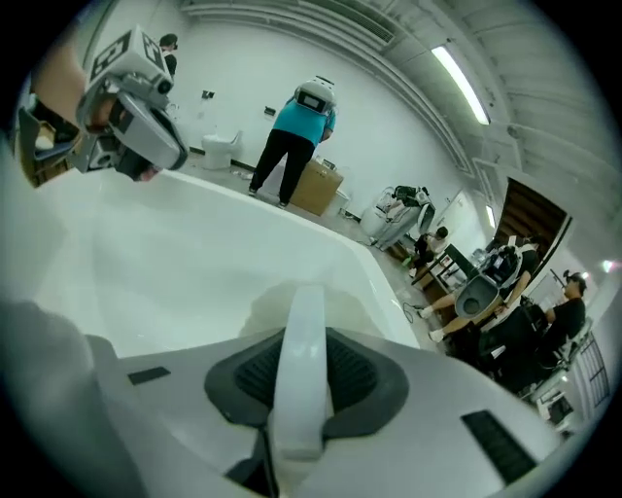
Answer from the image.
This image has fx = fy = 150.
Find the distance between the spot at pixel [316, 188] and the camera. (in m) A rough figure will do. 1.8 m
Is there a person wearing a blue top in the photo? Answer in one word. Yes
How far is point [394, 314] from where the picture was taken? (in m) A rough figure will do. 0.2 m
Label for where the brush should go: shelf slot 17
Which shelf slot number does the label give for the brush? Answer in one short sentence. The brush should go in shelf slot 17.
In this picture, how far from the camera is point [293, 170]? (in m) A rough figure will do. 1.3 m
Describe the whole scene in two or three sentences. A fisheye view looks over a white, tub-like basin in a room with pale walls and a long ceiling light. A person in a blue top and black trousers stands beyond the basin near a brown box, and a white toilet is by the wall. Other people are on the right, some of them seated, and a handheld device with a black-and-white marker is at the upper left.
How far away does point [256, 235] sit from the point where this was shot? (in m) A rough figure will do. 0.3 m
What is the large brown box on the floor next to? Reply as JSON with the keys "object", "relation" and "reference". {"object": "brown box", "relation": "next to", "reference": "person in a blue top"}
